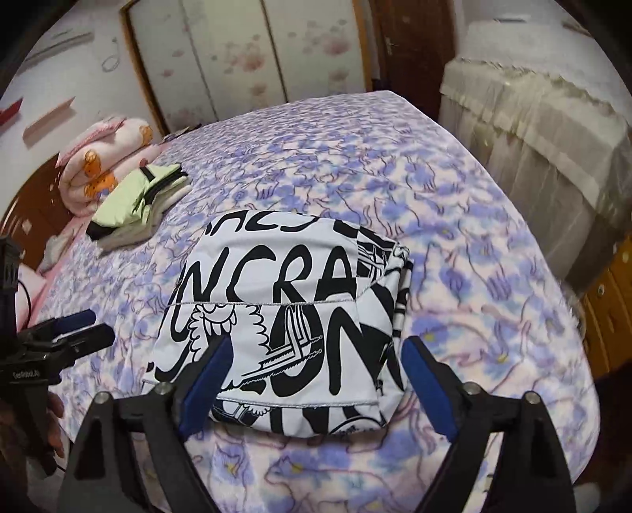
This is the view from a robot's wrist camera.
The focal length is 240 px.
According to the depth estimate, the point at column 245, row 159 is 66.2 centimeters from the camera.
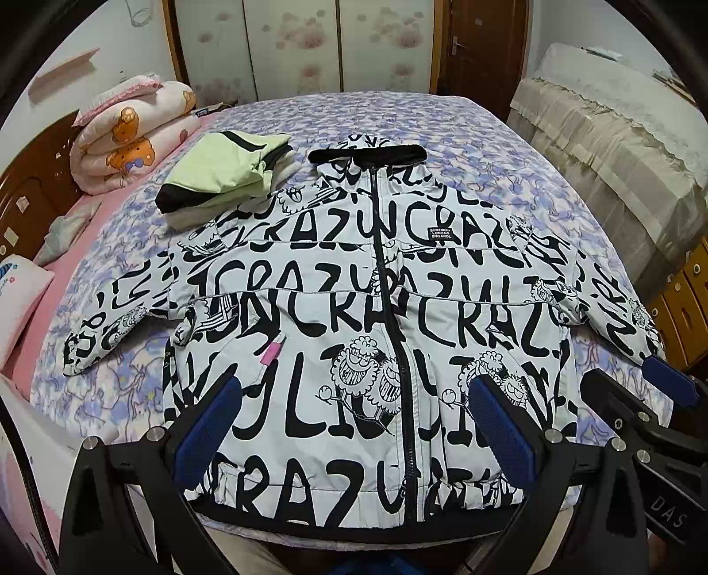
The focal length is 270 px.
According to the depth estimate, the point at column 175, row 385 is 29.1 centimeters from the camera.
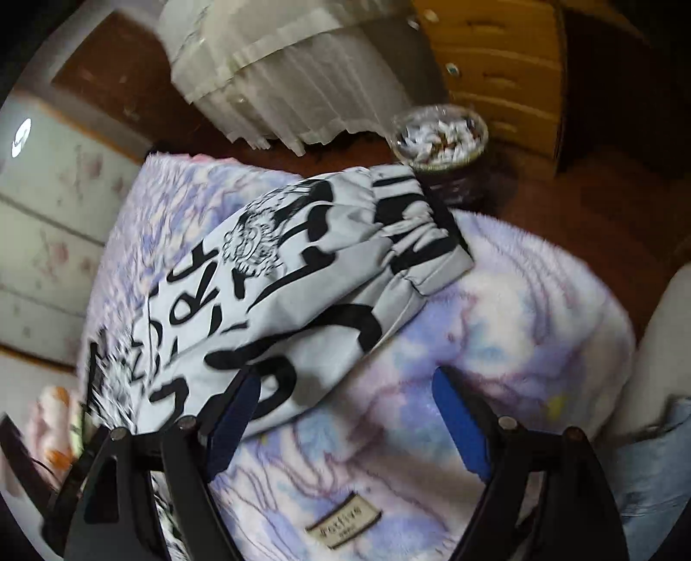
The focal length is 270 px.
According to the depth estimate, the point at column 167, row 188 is 34.9 centimeters from the camera.
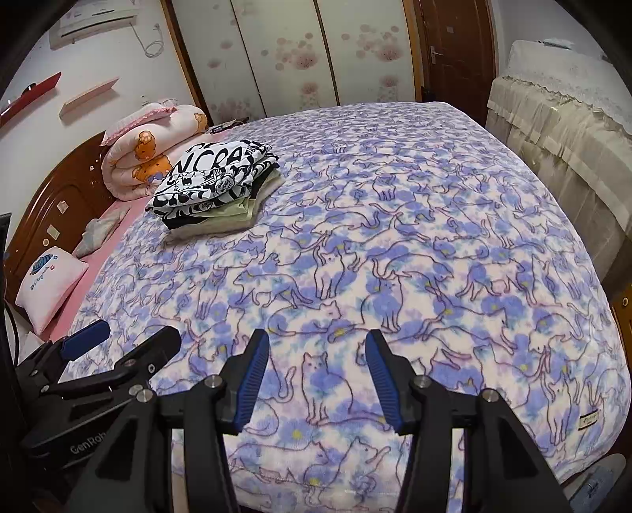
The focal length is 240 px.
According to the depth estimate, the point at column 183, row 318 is 39.7 centimeters from the camera.
